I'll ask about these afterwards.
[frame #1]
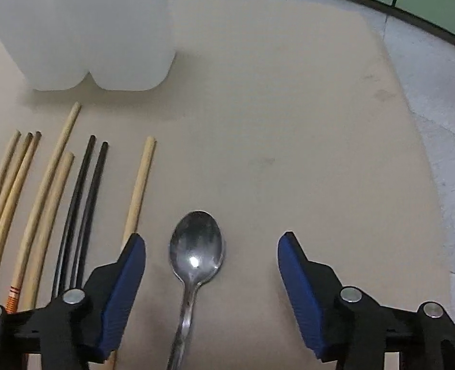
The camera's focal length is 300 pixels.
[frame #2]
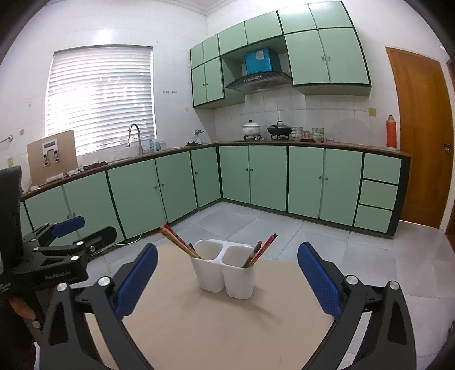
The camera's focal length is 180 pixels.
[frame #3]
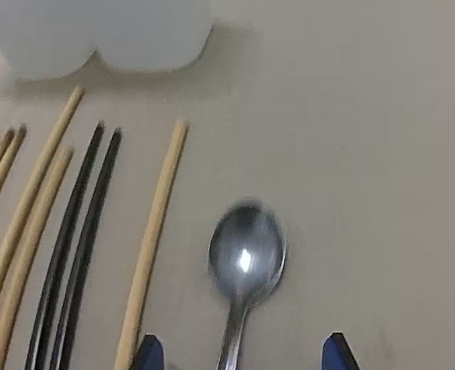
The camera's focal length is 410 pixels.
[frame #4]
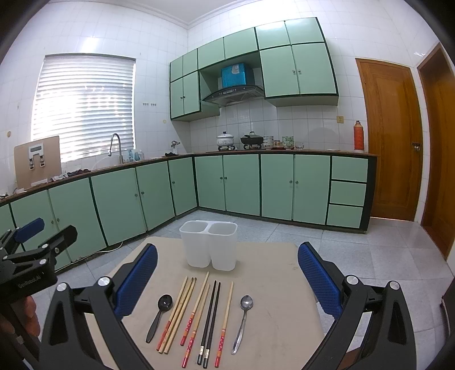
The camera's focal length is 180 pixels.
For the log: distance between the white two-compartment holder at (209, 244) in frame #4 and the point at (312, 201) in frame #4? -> 1447 mm.
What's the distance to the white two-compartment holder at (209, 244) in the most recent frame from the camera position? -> 439 mm.
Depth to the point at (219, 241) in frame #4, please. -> 424 mm.
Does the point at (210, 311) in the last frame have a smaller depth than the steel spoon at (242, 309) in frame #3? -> No.
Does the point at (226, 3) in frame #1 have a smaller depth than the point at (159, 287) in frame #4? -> Yes.
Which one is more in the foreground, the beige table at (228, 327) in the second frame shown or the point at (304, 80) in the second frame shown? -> The beige table at (228, 327) in the second frame shown.
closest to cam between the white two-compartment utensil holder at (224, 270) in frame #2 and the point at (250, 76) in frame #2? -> The white two-compartment utensil holder at (224, 270) in frame #2.
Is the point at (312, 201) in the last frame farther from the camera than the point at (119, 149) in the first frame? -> Yes.
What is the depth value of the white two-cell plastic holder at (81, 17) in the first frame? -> 149 mm.
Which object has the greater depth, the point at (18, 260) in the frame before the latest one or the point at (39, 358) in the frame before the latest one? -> The point at (18, 260) in the frame before the latest one.
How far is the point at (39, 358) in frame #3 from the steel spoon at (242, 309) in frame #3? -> 80 mm.
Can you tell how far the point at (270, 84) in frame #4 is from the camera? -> 1560 mm.
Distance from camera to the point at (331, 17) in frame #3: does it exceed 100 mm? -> Yes.
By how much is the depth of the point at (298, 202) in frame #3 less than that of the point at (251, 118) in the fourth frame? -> 2110 mm.
